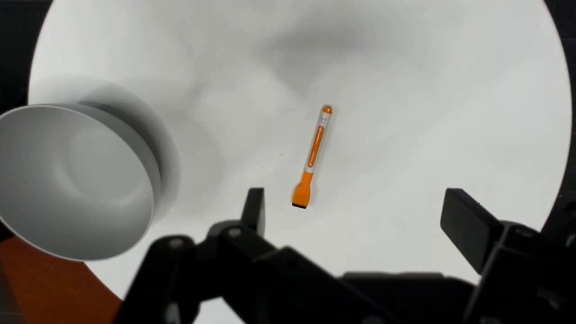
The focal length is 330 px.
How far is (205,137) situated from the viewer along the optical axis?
367 millimetres

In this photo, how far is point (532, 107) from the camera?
34.5cm

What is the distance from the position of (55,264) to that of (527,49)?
1791mm

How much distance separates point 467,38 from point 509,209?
8.24 inches

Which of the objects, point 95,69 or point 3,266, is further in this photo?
point 3,266

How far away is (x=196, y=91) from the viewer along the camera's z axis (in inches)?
13.67

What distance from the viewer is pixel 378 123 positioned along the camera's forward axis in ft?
1.164

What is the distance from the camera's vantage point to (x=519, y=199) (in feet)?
1.266

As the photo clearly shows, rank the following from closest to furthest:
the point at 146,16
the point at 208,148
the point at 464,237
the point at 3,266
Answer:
the point at 464,237 → the point at 146,16 → the point at 208,148 → the point at 3,266

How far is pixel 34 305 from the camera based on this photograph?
1.562m

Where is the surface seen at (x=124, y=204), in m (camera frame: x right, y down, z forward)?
(-0.188, 0.046, 0.374)

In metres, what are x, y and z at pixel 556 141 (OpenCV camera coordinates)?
(0.287, -0.025, 0.357)

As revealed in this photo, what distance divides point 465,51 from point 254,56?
208 millimetres

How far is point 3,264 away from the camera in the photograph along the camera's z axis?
1.469m

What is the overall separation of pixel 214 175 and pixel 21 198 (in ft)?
0.626

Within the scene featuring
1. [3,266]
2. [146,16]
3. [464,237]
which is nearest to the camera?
[464,237]

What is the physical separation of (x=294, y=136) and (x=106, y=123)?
184 millimetres

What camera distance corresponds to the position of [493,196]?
0.385 meters

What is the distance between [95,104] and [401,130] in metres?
0.328

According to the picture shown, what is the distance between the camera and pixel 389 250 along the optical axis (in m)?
0.419

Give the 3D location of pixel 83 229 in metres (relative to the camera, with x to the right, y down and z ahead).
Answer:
(-0.226, 0.072, 0.361)

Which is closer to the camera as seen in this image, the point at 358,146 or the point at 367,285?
the point at 367,285
